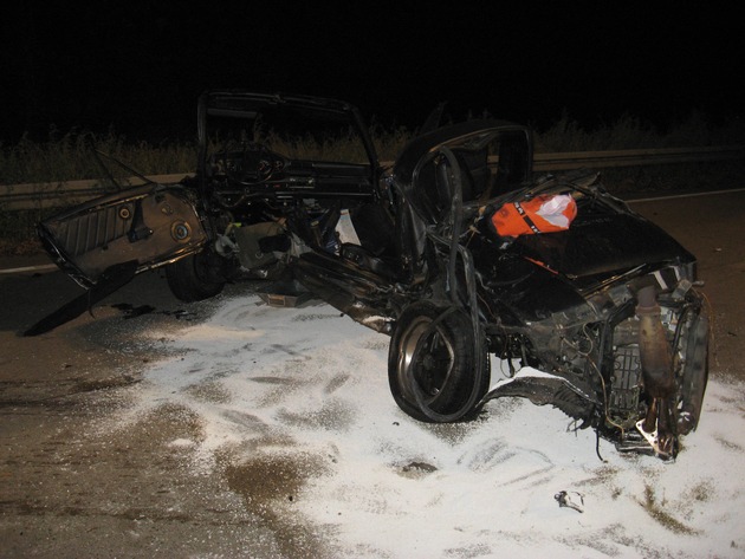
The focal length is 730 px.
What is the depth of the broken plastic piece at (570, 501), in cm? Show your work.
Endpoints: (554, 496), (584, 504)
Actual size ≈ 15.7 cm
Size in pixels = √((584 - 554)² + (504 - 496)²) = 31 px
Distance from the camera = focal length · actual size / size in pixels = 730 · 15.7 / 31 = 369.7 cm
